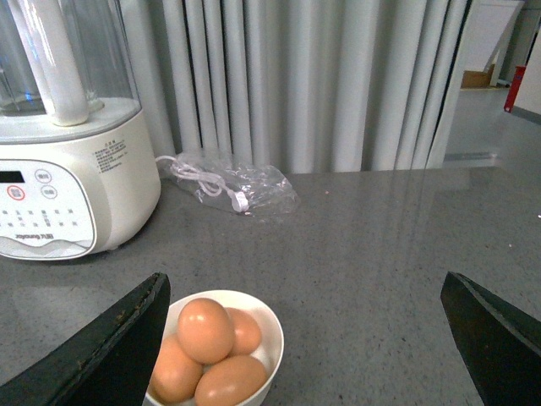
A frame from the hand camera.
Operator: What's the left-right and up-down distance between where the gripper is pointing and the bowl at column 269, row 353, in cm?
Robot: left: 1.0 cm and down: 18.3 cm
Operator: L/R offset to the egg at column 205, row 333 from the tips, in cm?
Robot: left: 5.7 cm
